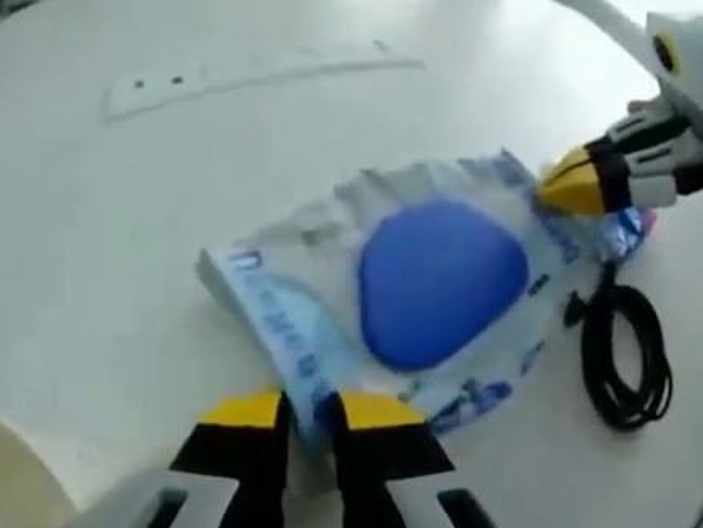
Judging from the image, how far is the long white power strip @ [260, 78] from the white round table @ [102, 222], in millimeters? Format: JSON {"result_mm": 162}
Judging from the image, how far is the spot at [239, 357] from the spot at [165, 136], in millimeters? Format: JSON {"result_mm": 151}
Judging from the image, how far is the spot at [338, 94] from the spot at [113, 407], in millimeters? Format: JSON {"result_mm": 247}
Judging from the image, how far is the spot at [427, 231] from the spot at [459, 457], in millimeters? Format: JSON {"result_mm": 113}
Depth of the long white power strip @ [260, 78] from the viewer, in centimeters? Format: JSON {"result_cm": 23.1}
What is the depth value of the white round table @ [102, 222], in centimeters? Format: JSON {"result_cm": 15.1}
